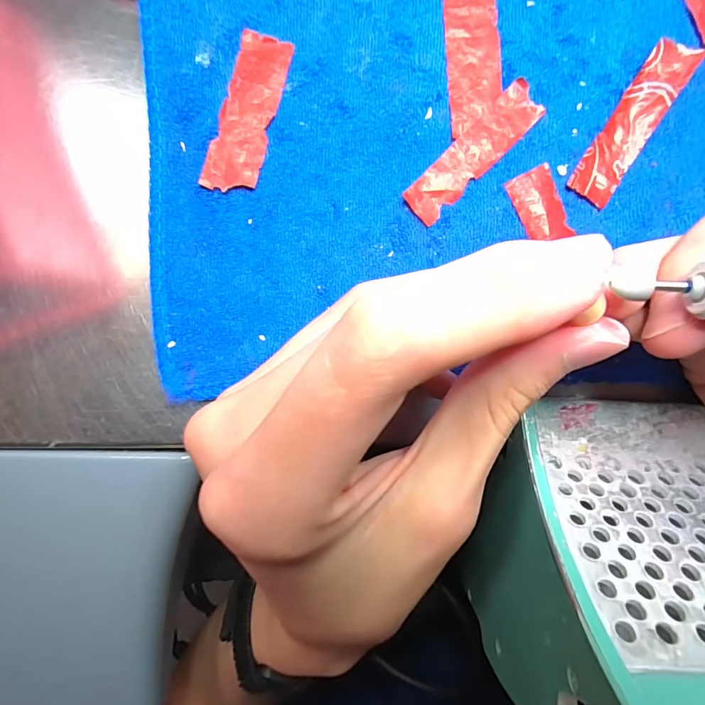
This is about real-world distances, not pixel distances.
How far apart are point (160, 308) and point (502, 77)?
6.00 inches

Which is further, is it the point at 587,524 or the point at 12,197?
the point at 12,197

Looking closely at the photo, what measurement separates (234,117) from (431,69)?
0.075 m

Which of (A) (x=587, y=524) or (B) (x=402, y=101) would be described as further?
(B) (x=402, y=101)

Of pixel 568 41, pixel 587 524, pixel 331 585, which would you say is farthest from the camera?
pixel 568 41

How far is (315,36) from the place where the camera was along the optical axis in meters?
0.151

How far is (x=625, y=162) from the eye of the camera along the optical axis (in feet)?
0.484

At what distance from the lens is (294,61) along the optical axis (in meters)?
0.150

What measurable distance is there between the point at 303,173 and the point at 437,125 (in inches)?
2.06

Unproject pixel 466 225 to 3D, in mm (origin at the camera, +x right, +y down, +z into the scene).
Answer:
(42, -47, 151)

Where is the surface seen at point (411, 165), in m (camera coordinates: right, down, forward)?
(0.022, -0.069, 0.151)

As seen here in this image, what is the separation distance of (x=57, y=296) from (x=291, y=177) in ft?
0.329

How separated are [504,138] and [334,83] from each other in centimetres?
6.6

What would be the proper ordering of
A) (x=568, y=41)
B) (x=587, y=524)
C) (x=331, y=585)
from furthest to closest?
(x=568, y=41) > (x=587, y=524) > (x=331, y=585)

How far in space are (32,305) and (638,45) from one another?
0.246 m

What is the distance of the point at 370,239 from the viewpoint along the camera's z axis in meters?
0.152

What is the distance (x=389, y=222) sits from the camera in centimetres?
15.2

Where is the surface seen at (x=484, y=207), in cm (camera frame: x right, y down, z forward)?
(4.9, -5.3, 15.1)

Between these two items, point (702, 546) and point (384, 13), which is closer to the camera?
point (702, 546)

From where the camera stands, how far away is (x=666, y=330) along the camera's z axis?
92 millimetres

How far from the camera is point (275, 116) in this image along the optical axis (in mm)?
151

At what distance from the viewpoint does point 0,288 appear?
156 millimetres

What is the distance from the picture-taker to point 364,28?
151 millimetres
